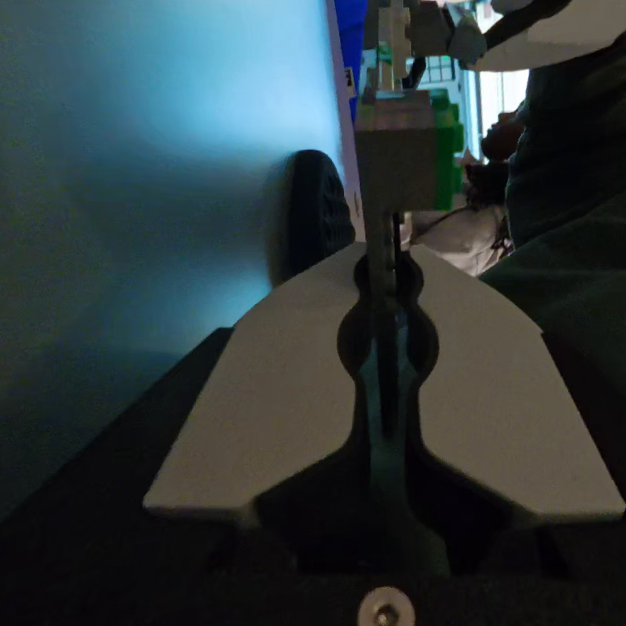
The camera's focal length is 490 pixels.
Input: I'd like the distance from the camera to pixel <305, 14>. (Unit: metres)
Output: 0.391m
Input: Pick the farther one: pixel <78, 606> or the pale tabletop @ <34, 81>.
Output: the pale tabletop @ <34, 81>
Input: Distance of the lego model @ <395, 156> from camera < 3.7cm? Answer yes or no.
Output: no
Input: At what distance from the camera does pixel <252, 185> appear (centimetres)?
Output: 22.9cm
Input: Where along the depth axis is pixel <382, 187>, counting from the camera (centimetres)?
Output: 8.3cm
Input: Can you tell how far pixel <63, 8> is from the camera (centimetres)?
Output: 11.7cm
